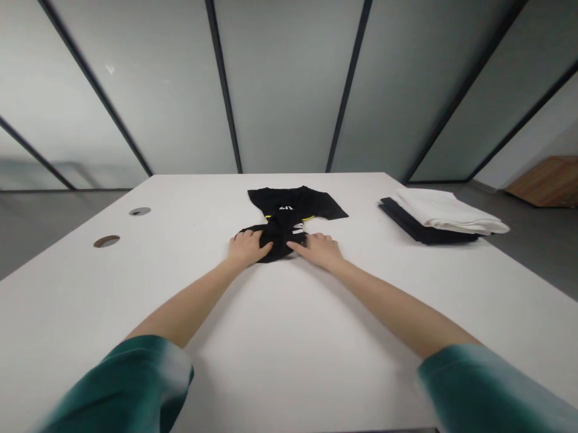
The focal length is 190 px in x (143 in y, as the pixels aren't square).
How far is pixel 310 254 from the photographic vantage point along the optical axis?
434mm

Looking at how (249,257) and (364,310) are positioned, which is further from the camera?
(249,257)

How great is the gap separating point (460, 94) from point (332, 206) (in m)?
2.11

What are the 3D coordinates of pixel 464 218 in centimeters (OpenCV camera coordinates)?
(43.6, 0.8, 49.2)

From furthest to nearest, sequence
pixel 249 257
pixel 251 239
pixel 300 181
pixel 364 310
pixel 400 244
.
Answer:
pixel 300 181
pixel 400 244
pixel 251 239
pixel 249 257
pixel 364 310

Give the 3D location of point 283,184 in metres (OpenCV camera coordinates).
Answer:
(-0.027, -0.190, 0.844)

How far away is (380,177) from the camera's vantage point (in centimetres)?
99.1

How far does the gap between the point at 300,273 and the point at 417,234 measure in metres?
0.39

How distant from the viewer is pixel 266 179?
903 mm

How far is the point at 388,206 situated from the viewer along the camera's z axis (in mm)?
691

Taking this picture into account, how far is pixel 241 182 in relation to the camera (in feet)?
2.85

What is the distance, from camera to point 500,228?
48.2 cm

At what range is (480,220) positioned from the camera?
0.48 m

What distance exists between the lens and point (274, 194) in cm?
75.4

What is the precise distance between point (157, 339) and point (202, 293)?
0.10m

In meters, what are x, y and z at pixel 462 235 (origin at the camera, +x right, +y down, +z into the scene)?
(0.494, 0.074, 0.564)

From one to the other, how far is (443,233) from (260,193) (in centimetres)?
62.8

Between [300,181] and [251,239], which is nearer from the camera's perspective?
[251,239]

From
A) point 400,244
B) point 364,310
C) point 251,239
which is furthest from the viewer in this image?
point 400,244

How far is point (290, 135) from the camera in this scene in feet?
6.14

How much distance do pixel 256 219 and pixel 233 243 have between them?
0.17 metres

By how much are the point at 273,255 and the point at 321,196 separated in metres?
0.39
